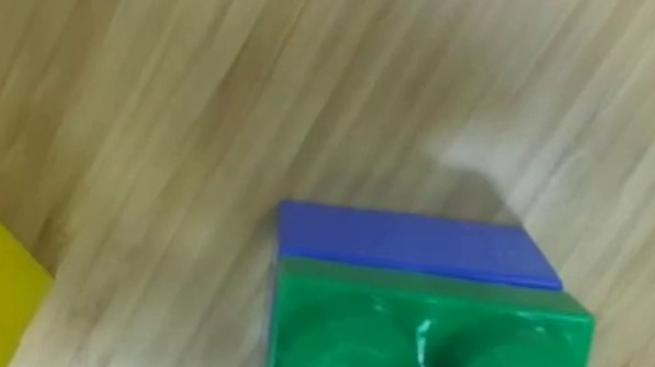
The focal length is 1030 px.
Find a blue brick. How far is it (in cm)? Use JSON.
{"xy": [409, 242], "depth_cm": 23.6}
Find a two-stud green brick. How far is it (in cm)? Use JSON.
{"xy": [371, 326], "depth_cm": 19.8}
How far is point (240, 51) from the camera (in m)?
0.241
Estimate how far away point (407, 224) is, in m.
0.247
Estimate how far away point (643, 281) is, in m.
0.267
